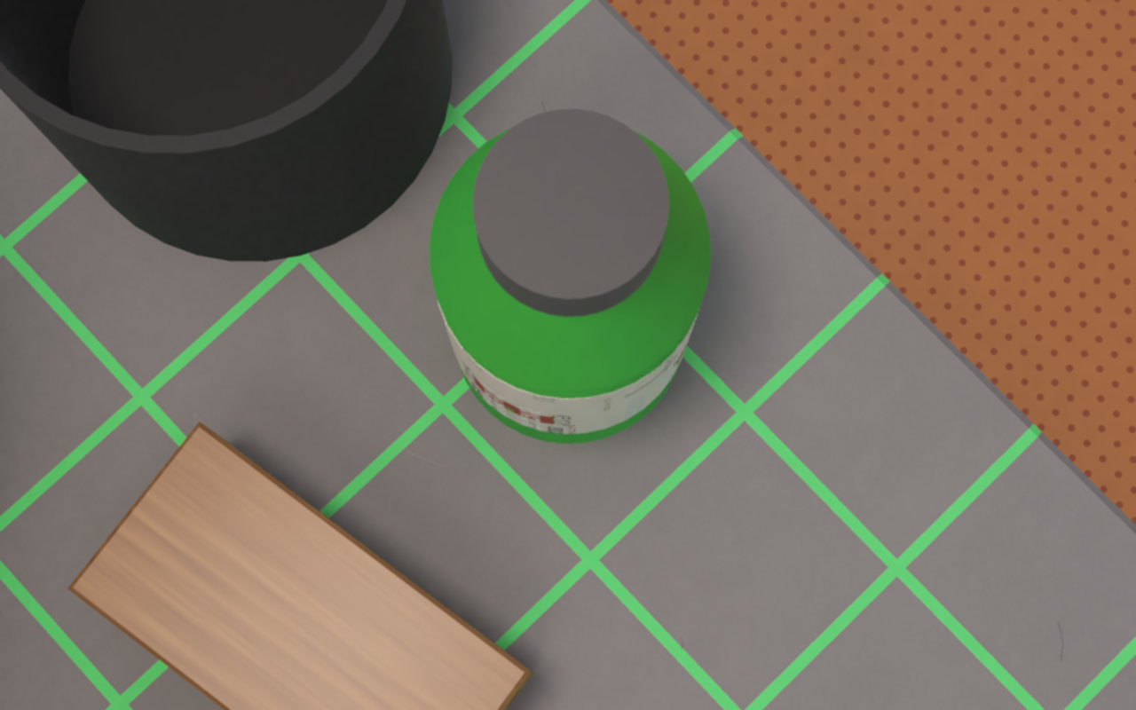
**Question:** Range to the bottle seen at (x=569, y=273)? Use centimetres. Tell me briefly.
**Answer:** That's 26.4 centimetres.

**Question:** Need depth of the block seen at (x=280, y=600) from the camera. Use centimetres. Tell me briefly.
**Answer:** 31.9 centimetres.

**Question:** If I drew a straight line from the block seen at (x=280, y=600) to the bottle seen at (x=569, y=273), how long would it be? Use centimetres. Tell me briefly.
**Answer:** About 9.6 centimetres.

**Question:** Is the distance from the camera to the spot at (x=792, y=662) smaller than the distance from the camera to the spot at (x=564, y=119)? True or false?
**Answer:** false

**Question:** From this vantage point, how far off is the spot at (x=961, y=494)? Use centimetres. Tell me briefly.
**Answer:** Looks like 35.5 centimetres.

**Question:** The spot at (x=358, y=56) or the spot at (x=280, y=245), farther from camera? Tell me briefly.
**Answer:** The spot at (x=280, y=245), it's more distant.

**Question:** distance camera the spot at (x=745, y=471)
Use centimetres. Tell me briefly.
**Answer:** Roughly 35.5 centimetres.

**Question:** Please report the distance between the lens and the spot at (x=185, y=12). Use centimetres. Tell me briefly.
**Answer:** I'd say 36.9 centimetres.

